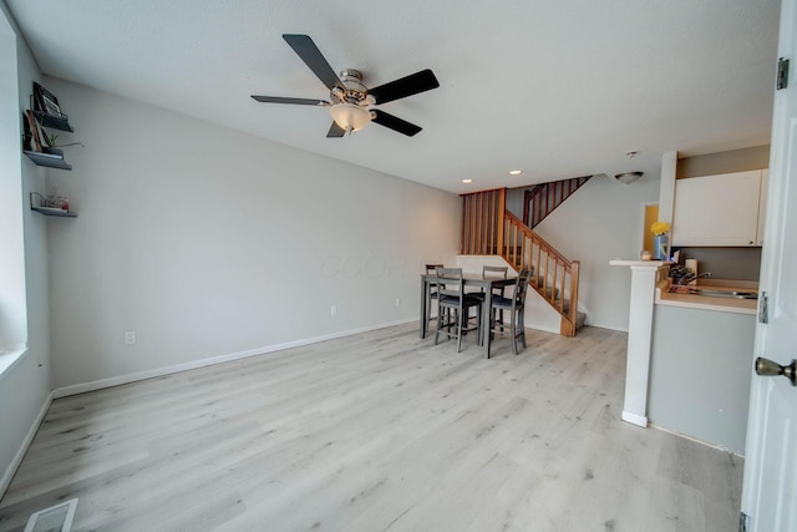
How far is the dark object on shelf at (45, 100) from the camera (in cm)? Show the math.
Endpoints: (32, 90), (63, 114)
Actual size ≈ 25.4 cm
Size in pixels = √((63 - 32)² + (114 - 90)²) = 39 px
Focal length ≈ 300 px
Depth = focal length · actual size / size in pixels = 300 · 25.4 / 39 = 195.4 cm
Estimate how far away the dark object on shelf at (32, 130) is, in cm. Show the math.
Endpoints: (29, 109), (29, 150)
Actual size ≈ 25.0 cm
Size in pixels = 150 - 109 = 41 px
Depth = focal length · actual size / size in pixels = 300 · 25.0 / 41 = 182.9 cm
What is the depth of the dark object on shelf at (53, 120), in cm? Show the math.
Endpoints: (32, 111), (73, 132)
Actual size ≈ 31.1 cm
Size in pixels = √((73 - 32)² + (132 - 111)²) = 46 px
Depth = focal length · actual size / size in pixels = 300 · 31.1 / 46 = 202.8 cm
